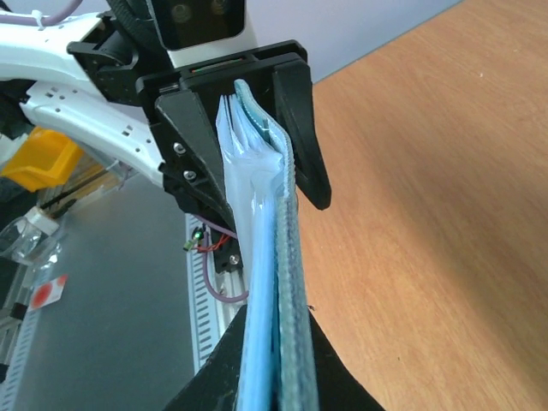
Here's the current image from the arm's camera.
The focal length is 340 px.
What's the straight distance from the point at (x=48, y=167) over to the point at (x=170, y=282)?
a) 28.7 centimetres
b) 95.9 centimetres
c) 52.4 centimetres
c) 52.4 centimetres
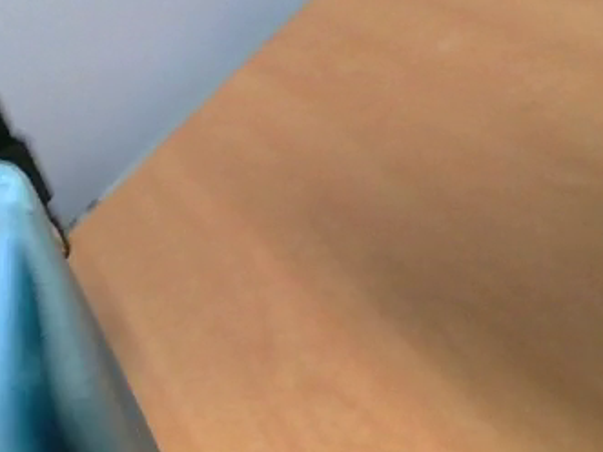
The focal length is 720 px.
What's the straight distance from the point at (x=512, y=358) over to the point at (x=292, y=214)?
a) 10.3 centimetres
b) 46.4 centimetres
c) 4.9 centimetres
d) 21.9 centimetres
d) 21.9 centimetres
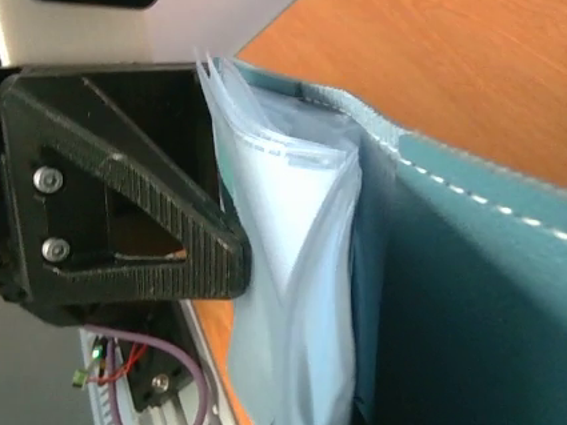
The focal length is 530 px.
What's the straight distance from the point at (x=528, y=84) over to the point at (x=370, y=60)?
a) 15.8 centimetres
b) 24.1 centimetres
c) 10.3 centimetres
a) 15.8 centimetres
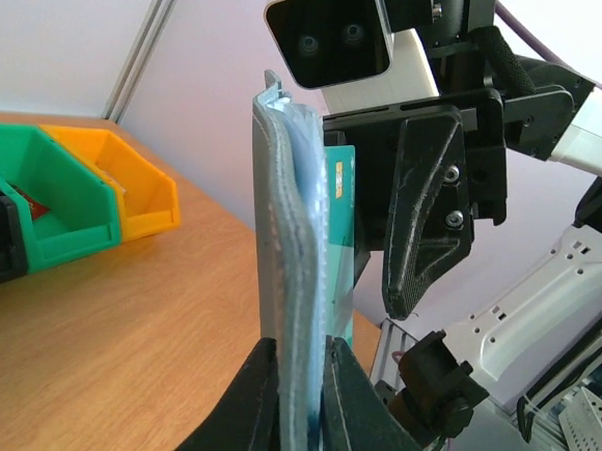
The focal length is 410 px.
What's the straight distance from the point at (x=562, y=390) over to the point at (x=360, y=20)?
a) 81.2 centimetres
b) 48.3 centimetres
a) 81.2 centimetres
